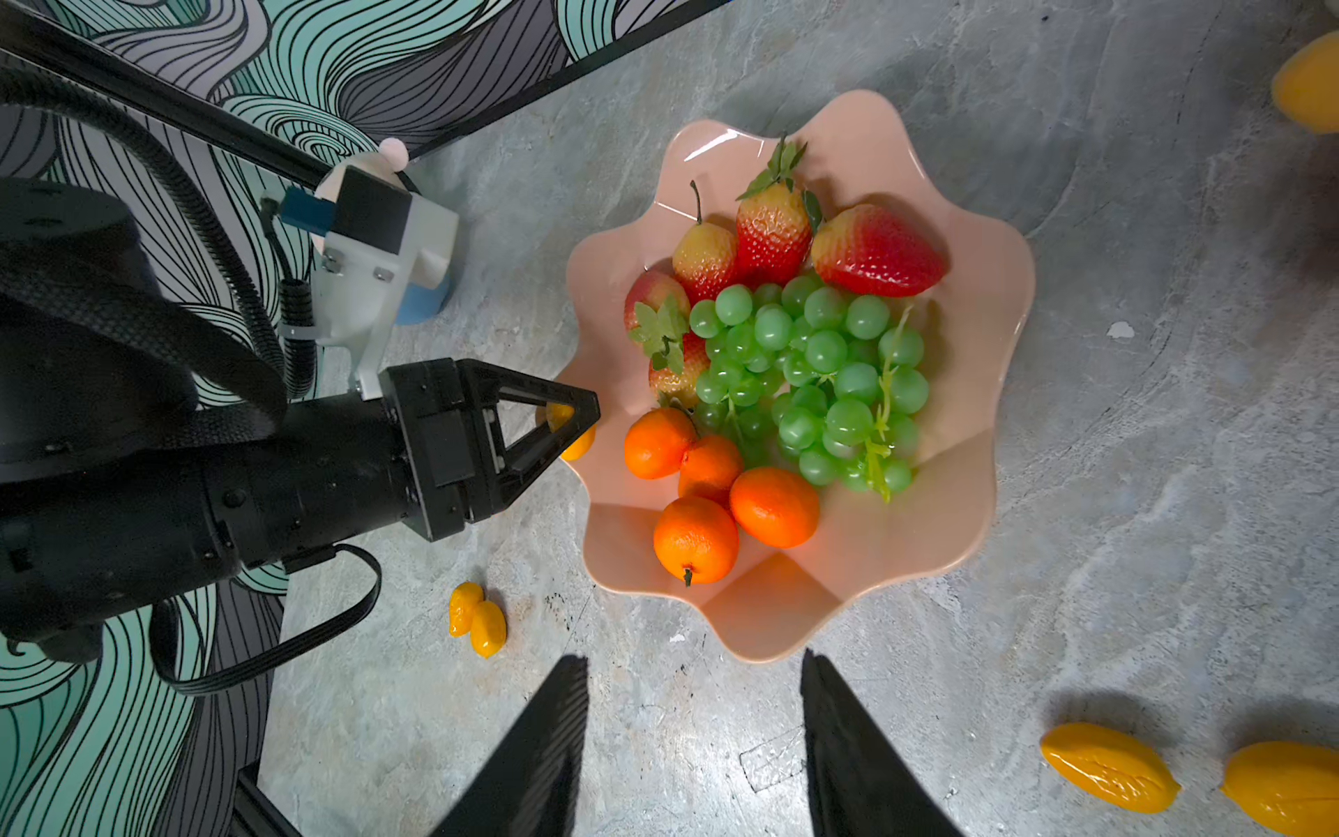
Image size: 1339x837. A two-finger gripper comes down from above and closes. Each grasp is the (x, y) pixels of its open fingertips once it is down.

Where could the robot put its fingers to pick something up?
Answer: [[469, 654], [494, 578]]

